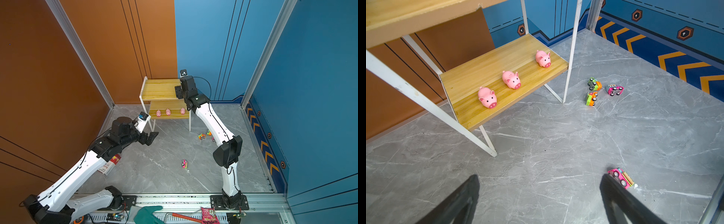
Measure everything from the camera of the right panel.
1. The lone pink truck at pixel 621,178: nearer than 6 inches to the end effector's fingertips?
no
